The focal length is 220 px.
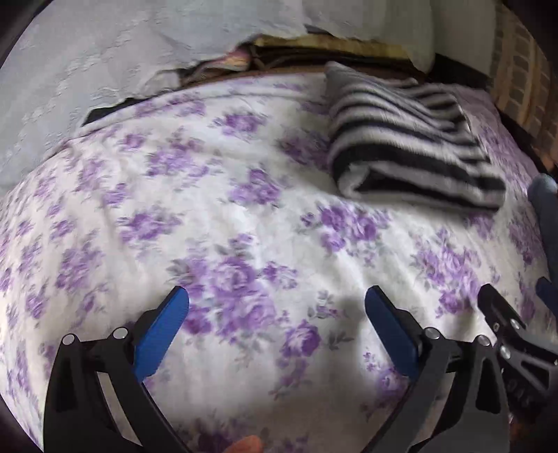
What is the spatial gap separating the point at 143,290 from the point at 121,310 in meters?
0.02

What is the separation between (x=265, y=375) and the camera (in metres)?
0.09

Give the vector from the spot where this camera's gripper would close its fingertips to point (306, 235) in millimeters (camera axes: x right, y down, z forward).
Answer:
(20, -30, 13)

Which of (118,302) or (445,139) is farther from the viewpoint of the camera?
(445,139)

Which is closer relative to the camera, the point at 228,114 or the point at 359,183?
the point at 359,183

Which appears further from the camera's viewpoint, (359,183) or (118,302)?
(359,183)

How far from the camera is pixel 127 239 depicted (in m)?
0.14

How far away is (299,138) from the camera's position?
0.663 feet

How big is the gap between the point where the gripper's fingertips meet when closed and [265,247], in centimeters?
2.6

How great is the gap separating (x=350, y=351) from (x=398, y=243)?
0.261 feet

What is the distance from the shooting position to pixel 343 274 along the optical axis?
0.12 metres

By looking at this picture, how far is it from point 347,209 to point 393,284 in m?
0.06

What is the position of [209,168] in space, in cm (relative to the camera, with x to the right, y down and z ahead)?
(-6.4, -5.8, 19.3)

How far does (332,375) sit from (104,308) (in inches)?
5.82

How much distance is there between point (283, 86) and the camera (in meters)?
0.26

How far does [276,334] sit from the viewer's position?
10.4 centimetres

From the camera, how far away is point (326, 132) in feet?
0.67

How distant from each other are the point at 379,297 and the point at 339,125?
133mm

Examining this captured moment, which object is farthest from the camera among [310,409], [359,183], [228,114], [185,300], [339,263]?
[228,114]

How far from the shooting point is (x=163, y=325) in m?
0.08

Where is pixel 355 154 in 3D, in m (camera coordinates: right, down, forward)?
(0.054, -0.052, 0.137)

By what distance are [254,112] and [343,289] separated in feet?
0.69

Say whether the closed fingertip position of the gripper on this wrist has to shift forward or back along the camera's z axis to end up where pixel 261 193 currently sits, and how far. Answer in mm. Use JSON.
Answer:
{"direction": "forward", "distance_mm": 39}

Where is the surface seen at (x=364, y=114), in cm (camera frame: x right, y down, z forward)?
(6.9, -9.0, 14.2)

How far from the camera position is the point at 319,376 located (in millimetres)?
89

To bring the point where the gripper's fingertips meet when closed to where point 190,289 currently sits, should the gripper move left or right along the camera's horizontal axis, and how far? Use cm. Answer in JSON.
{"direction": "left", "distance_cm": 5.4}

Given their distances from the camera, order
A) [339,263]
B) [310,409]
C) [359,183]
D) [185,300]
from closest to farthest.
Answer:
[310,409]
[185,300]
[339,263]
[359,183]
